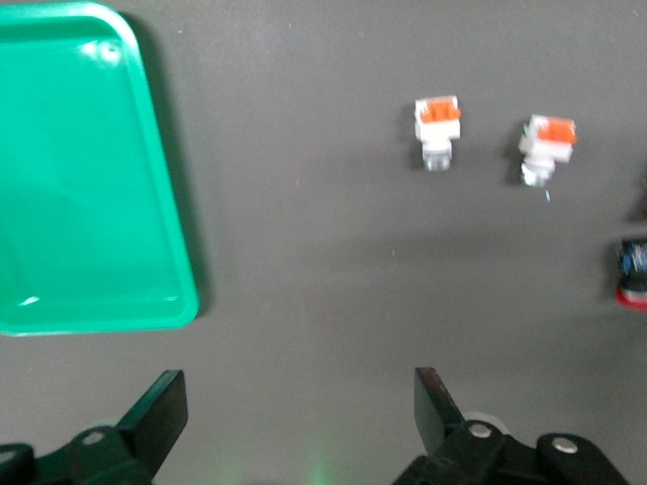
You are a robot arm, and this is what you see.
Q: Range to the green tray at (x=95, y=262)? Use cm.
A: Approx. 45.6 centimetres.
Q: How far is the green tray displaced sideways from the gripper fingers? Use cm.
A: 26.1 centimetres left.
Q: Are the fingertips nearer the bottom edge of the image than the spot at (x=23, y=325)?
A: Yes.
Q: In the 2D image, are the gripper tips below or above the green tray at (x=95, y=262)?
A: Below.
